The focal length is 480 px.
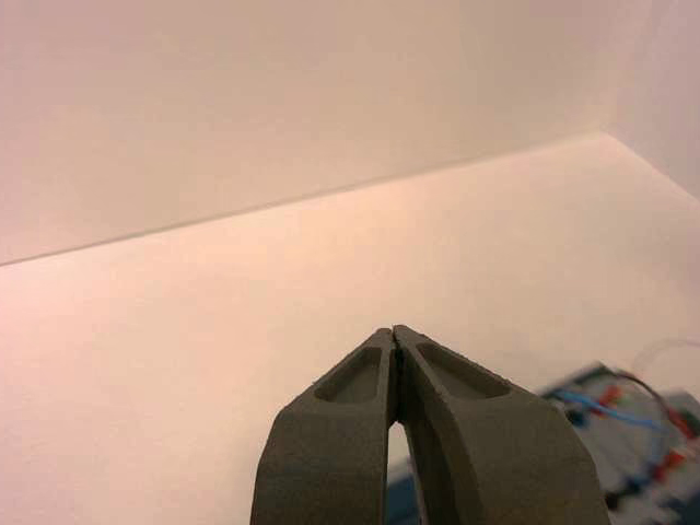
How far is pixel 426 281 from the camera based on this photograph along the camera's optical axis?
22.27 inches

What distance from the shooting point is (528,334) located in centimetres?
52.2

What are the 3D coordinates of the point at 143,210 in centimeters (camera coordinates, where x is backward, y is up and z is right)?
(-57.3, 6.2, -24.6)

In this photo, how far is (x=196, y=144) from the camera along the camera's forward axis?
54.2 centimetres

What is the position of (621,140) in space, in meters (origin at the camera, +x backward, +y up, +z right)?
(-0.811, 0.213, 0.474)

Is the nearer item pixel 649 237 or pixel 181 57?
pixel 181 57

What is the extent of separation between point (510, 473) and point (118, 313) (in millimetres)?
518

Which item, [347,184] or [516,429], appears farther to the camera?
[347,184]

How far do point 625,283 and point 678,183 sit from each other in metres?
0.28

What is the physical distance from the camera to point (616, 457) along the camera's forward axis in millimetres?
343

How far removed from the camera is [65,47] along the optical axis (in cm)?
43.0

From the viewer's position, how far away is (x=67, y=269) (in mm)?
549

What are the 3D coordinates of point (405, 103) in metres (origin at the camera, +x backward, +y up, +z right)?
(-0.622, 0.209, 0.073)

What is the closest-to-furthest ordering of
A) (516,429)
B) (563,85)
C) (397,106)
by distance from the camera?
(516,429)
(397,106)
(563,85)

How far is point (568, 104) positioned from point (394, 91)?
1.097 ft

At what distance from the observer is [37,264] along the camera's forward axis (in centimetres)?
55.2

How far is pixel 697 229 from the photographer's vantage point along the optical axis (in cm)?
66.4

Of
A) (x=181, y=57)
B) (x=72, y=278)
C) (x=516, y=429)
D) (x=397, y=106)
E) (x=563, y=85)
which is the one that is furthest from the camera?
(x=563, y=85)

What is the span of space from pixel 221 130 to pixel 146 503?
15.02 inches

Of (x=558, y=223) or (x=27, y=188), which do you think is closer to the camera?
(x=27, y=188)

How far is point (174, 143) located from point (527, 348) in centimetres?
44.9

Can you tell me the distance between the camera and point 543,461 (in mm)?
69

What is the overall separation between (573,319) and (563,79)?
0.39 meters
